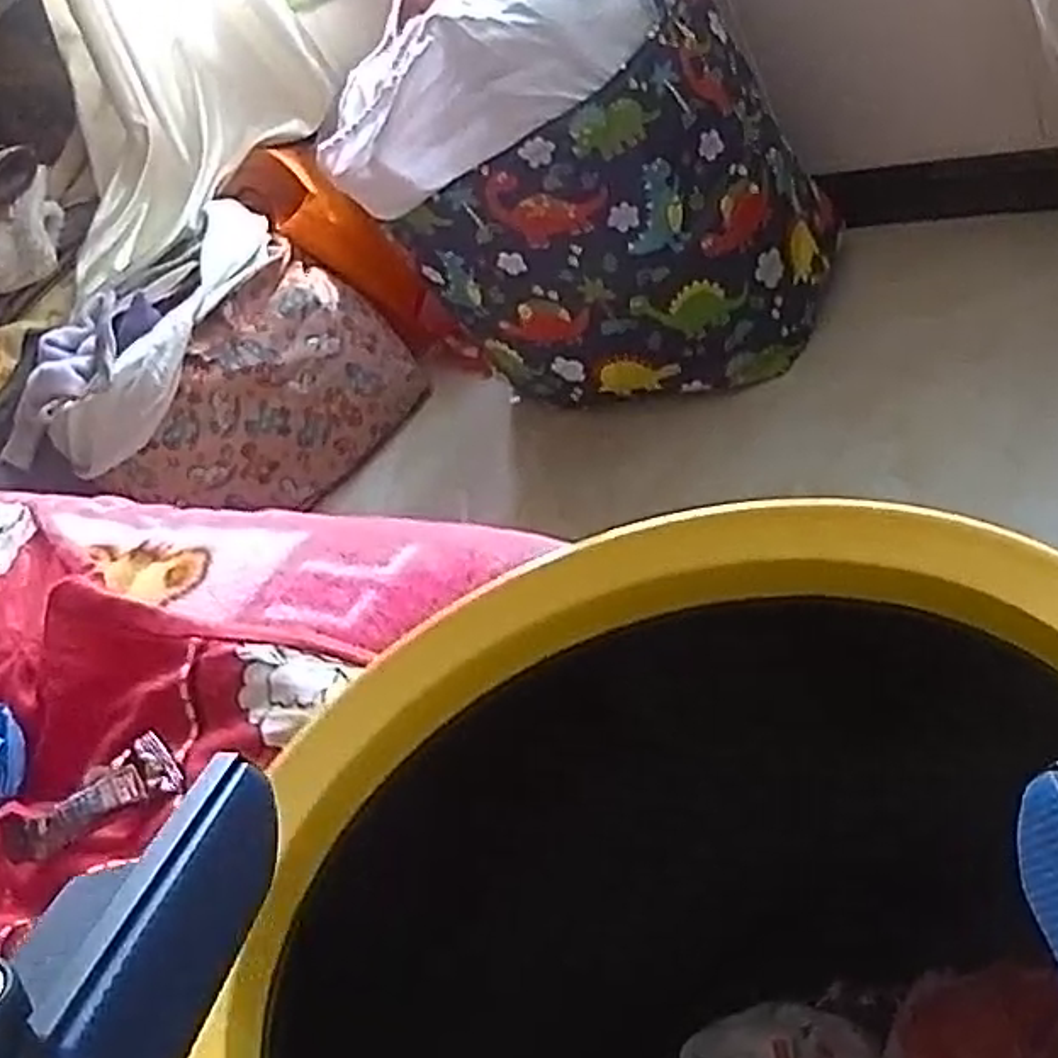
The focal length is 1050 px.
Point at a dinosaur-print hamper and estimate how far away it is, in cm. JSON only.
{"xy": [651, 243], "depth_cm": 120.0}
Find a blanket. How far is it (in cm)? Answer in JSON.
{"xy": [112, 619], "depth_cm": 41.3}
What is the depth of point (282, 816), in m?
0.271
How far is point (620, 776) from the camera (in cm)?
32.6
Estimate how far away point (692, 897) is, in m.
0.370
